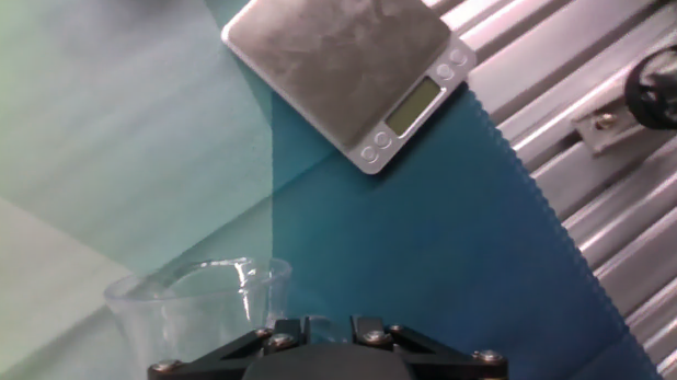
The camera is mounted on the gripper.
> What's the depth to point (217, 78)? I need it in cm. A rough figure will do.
About 30 centimetres
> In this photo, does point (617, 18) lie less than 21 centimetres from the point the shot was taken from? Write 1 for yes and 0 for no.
0
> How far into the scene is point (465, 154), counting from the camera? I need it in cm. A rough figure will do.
About 32 centimetres
